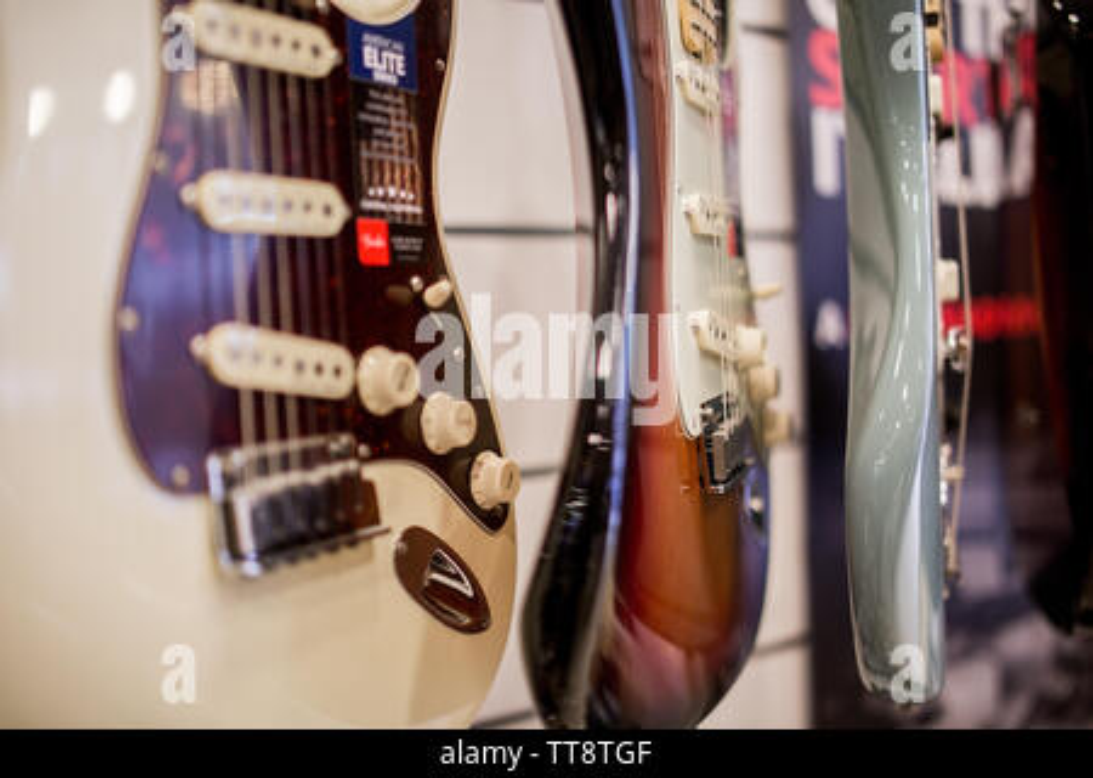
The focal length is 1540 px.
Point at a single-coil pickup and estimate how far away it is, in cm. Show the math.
Position in the image: (268, 205)
Opposite edges: (183, 195), (348, 215)
Size in the image = √((348 - 183)² + (215 - 195)²) = 166 px
Real size ≈ 5.9 cm
Depth = focal length × real size / size in the image = 1540 × 5.9 / 166 = 54.7 cm
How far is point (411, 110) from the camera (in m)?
0.616
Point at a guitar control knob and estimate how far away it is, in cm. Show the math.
Position in the image: (387, 380)
Opposite edges: (380, 346), (392, 412)
Size in the image = √((392 - 380)² + (412 - 346)²) = 67 px
Real size ≈ 2.5 cm
Depth = focal length × real size / size in the image = 1540 × 2.5 / 67 = 57.5 cm
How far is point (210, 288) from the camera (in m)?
0.540
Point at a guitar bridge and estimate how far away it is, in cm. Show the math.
Position in the image: (290, 502)
Opposite edges: (217, 516), (375, 487)
Size in the image = √((375 - 217)² + (516 - 487)²) = 161 px
Real size ≈ 5.8 cm
Depth = focal length × real size / size in the image = 1540 × 5.8 / 161 = 55.5 cm
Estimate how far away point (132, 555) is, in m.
0.535
